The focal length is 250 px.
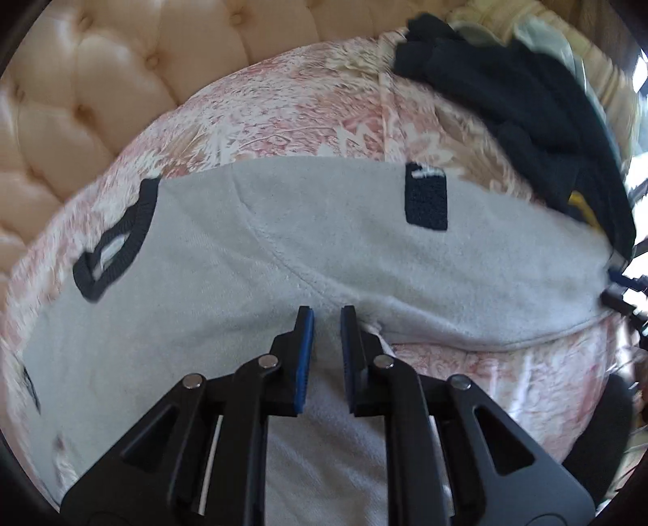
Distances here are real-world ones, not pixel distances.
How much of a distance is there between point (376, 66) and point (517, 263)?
0.952 ft

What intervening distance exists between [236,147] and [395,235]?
0.15 meters

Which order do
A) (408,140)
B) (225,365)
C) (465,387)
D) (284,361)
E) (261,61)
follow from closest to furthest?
1. (465,387)
2. (284,361)
3. (225,365)
4. (408,140)
5. (261,61)

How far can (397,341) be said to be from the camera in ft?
0.43

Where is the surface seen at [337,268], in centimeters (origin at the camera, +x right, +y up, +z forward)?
(0.7, -0.6, 14.4)

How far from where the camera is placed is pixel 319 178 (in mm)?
171

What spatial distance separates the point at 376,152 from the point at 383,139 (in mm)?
20

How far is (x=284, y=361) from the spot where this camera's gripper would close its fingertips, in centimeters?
4.5

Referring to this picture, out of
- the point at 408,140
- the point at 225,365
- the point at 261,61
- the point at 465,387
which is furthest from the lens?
the point at 261,61

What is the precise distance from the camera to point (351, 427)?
0.11m

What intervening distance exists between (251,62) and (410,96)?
0.24m

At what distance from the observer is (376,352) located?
94 millimetres

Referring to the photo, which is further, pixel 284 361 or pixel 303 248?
pixel 303 248

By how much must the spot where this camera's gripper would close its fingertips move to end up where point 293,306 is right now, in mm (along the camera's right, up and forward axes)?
(-17, 8, 7)

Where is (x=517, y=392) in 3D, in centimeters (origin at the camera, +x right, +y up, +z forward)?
(12.2, -8.6, 10.5)

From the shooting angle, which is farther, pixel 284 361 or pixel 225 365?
pixel 225 365

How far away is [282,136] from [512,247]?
0.660 ft

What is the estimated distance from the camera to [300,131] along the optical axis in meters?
0.20

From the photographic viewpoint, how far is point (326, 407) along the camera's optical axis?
0.381ft

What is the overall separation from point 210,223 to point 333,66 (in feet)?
0.85

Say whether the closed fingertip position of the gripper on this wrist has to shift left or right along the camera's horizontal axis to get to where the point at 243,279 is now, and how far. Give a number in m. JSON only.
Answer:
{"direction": "left", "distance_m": 0.050}

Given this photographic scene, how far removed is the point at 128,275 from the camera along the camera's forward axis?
0.15 meters

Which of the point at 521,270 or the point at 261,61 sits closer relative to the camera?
the point at 521,270

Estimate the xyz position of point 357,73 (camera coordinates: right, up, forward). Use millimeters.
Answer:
(40, 228, 246)

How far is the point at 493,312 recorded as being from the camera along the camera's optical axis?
0.12 m

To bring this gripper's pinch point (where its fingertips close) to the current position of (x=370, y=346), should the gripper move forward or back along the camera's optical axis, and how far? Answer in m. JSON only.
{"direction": "back", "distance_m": 0.033}

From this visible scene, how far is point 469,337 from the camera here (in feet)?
0.40
